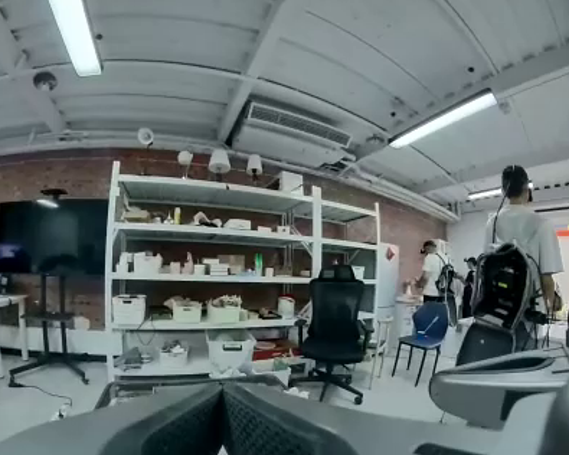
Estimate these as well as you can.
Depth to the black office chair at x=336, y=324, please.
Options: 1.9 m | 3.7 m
1.9 m
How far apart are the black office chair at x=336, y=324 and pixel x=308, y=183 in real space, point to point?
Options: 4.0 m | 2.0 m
2.0 m
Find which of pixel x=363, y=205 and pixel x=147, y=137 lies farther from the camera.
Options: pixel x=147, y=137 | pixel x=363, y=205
pixel x=363, y=205
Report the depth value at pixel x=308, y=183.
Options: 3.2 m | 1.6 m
3.2 m
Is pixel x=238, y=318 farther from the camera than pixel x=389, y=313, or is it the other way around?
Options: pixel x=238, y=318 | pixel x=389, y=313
pixel x=389, y=313
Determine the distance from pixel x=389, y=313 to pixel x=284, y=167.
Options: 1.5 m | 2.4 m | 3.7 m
2.4 m
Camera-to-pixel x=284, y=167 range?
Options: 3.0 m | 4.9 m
3.0 m
